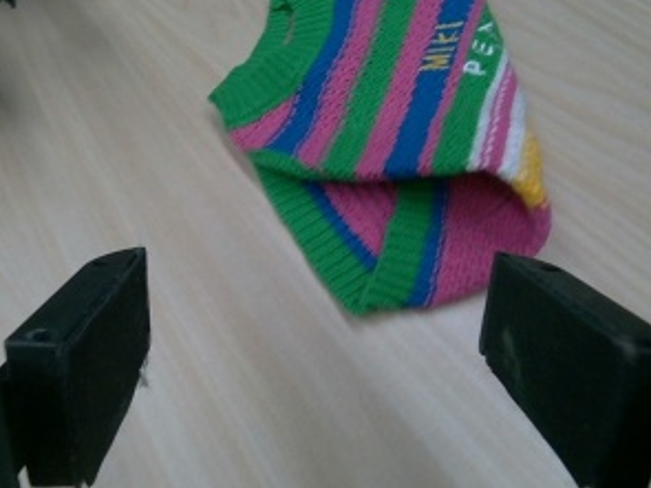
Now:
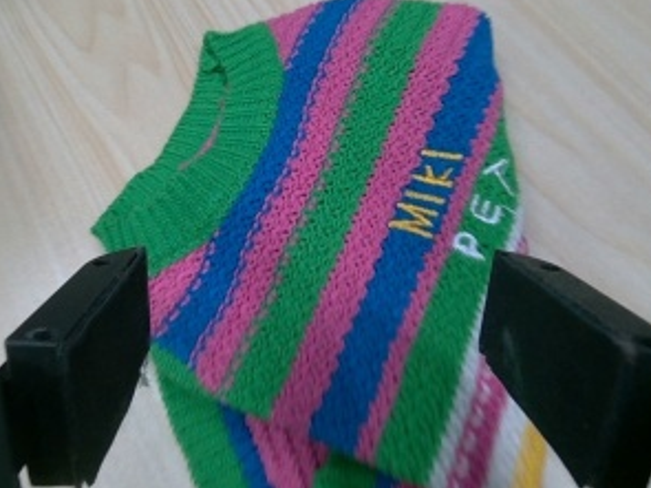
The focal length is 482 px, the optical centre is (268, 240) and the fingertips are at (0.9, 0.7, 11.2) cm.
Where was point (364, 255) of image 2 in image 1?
[405, 88]
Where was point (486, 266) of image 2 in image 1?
[487, 76]
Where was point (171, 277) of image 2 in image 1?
[269, 119]
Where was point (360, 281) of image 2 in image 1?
[404, 101]
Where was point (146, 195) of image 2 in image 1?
[244, 76]
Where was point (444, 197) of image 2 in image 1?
[454, 46]
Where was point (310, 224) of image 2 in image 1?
[364, 75]
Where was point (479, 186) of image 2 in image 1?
[476, 36]
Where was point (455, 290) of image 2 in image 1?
[468, 93]
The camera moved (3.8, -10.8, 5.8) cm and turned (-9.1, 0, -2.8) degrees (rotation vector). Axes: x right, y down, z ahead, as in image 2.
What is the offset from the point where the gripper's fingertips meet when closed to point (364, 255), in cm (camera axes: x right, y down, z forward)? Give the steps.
In image 1: (405, 88)
Lens distortion: small
With the camera's turn undone = (405, 88) rotated by (9.1, 0, 2.8) degrees = (424, 6)
Disparity in y = 6 − 255 = -249 px
Pixels from centre = 6 − 240 = -234 px
Depth = (focal length × move down − pixels from centre × move ahead) ÷ disparity = (482 × (-10.8) − (-234) × 5.8) ÷ (-249) = (-5205.6 − (-1357.2)) ÷ (-249) = -3848.4 ÷ (-249) = 15.5 cm
Right of the camera = (x − centre x) × depth ÷ focal length = (364 − 268) × 15.5 ÷ 482 = 3.1 cm
Down from the camera = (y − centre y) × depth ÷ focal length = (255 − 240) × 15.5 ÷ 482 = 0.5 cm
From the fingertips = (right, down, depth) − fingertips = (3.1, 0.5, 15.5) − (0.9, 0.7, 11.2) = (2.2, -0.2, 4.3) cm
Is that point where the fingertips would close? no
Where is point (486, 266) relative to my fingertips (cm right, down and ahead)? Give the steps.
In image 1: (487, 76)
Lens distortion: small
With the camera's turn undone = (487, 76) rotated by (9.1, 0, 2.8) degrees = (512, -3)
Disparity in y = -3 − 266 = -269 px
Pixels from centre = -3 − 240 = -243 px
Depth = (focal length × move down − pixels from centre × move ahead) ÷ disparity = (482 × (-10.8) − (-243) × 5.8) ÷ (-269) = (-5205.6 − (-1409.4)) ÷ (-269) = -3796.2 ÷ (-269) = 14.1 cm
Right of the camera = (x − centre x) × depth ÷ focal length = (486 − 268) × 14.1 ÷ 482 = 6.4 cm
Down from the camera = (y − centre y) × depth ÷ focal length = (266 − 240) × 14.1 ÷ 482 = 0.8 cm
From the fingertips = (right, down, depth) − fingertips = (6.4, 0.8, 14.1) − (0.9, 0.7, 11.2) = (5.5, 0.1, 2.9) cm
Is that point where the fingertips would close? no
